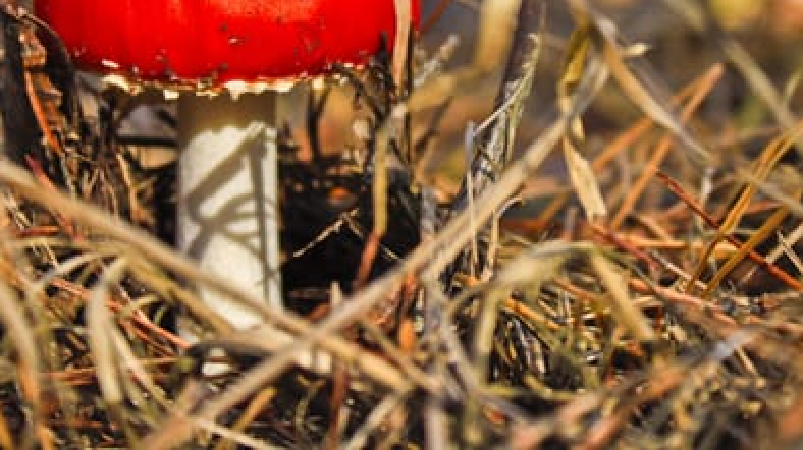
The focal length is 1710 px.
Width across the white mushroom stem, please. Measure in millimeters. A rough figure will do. roughly 20 mm
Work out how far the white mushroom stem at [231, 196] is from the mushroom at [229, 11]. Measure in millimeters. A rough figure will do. roughly 55 mm
